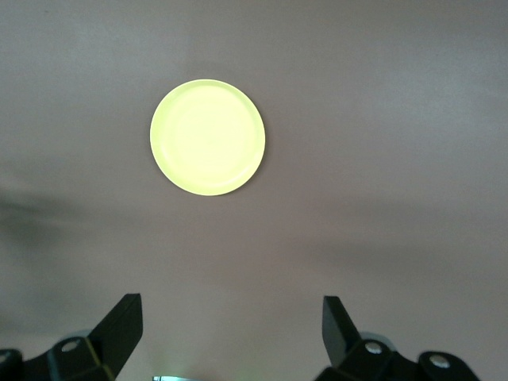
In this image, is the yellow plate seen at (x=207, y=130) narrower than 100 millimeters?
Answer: no
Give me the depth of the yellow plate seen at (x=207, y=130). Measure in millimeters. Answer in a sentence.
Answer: Seen from the camera, the yellow plate seen at (x=207, y=130) lies at a depth of 505 millimeters.
